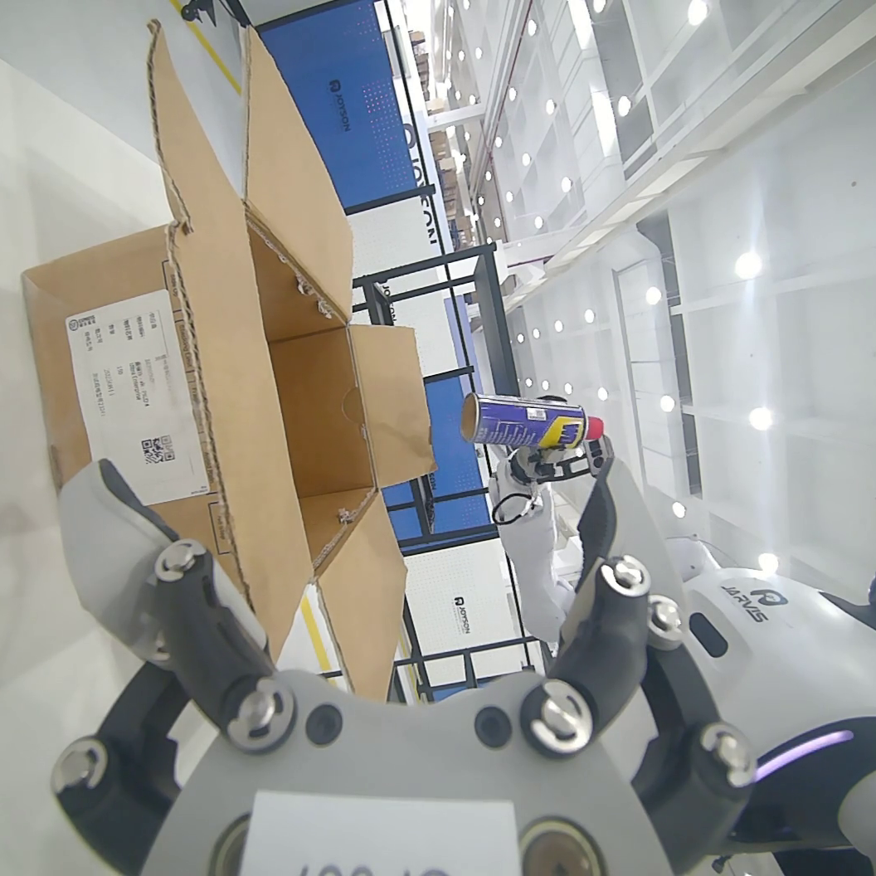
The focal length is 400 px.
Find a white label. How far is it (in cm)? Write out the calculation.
Position in the image: (130, 378)
Endpoints: (114, 303), (157, 502)
Apparent size = √((157 − 114)² + (502 − 303)²) = 204 px
Real size ≈ 12.7 cm
Depth = focal length × real size / apparent size = 400 × 12.7 / 204 = 24.9 cm
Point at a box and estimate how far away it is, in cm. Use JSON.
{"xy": [197, 351], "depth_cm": 12.1}
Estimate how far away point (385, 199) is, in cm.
297.2
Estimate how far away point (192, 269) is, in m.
0.127
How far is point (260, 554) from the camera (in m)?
0.141
